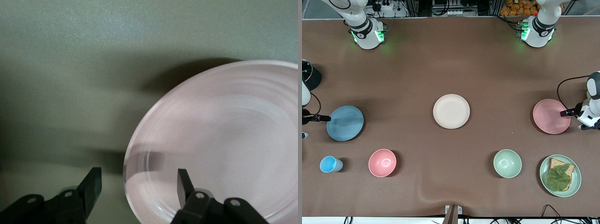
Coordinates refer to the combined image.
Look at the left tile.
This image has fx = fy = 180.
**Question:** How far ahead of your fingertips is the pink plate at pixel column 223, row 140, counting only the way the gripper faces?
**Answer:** 0.3 inches.

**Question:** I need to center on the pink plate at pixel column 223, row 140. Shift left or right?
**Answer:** Right.

